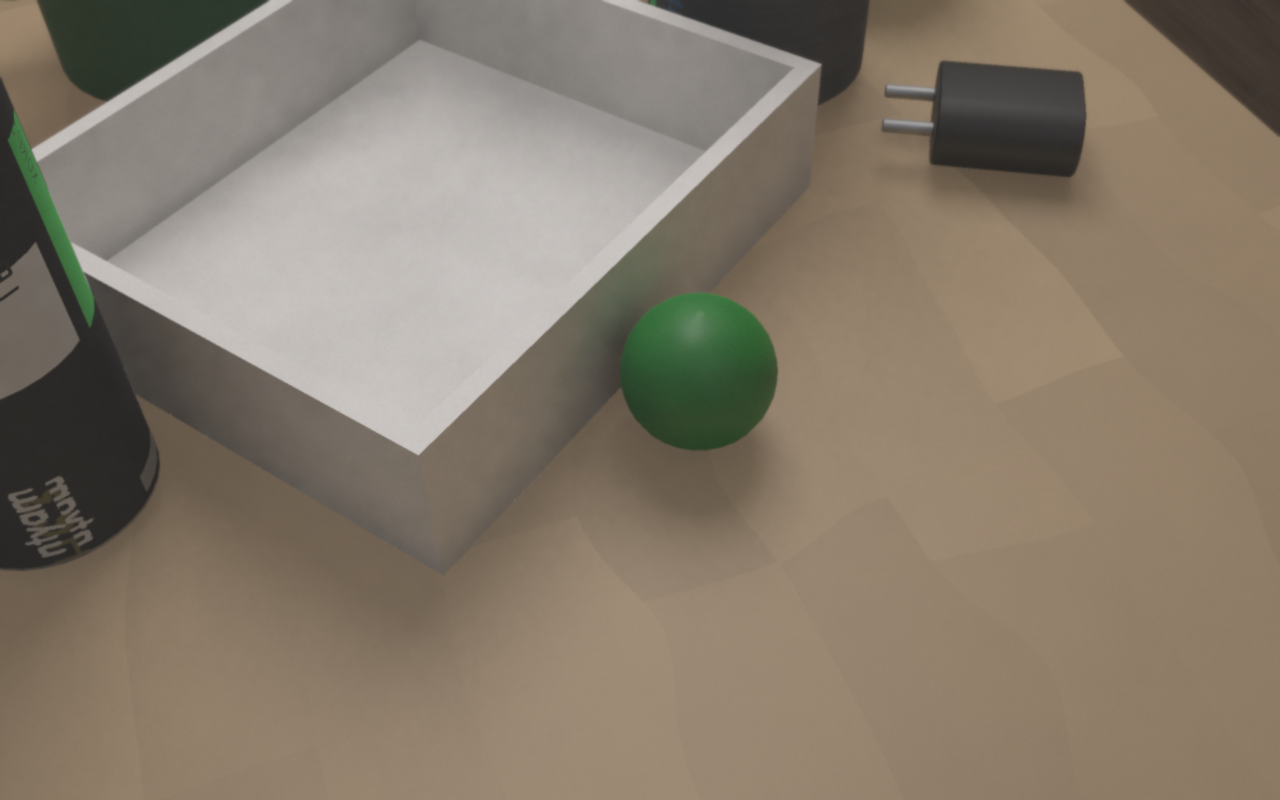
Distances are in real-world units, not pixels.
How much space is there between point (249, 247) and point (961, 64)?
0.228m

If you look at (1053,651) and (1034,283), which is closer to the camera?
(1053,651)

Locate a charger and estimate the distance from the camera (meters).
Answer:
(1000, 118), 0.409 meters

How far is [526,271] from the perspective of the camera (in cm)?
39.3

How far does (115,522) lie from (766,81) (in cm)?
21.8

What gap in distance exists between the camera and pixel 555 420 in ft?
1.114

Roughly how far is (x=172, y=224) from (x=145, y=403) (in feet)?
0.237

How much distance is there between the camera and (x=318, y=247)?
40.2cm

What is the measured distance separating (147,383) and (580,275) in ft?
0.398

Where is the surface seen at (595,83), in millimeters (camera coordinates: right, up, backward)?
(-15, 103, -441)

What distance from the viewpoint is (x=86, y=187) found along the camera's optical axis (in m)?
0.382

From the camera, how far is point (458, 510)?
0.316 meters

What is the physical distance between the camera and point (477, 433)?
309mm

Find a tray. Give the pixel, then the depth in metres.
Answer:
(421, 232), 0.406 metres

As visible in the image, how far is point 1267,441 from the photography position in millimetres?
348

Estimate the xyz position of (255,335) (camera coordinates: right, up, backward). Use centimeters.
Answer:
(-10.7, 1.8, -37.6)

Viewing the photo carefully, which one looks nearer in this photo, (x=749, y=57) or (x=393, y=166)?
(x=749, y=57)

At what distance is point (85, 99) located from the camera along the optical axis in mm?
462

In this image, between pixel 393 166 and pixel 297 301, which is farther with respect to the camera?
pixel 393 166
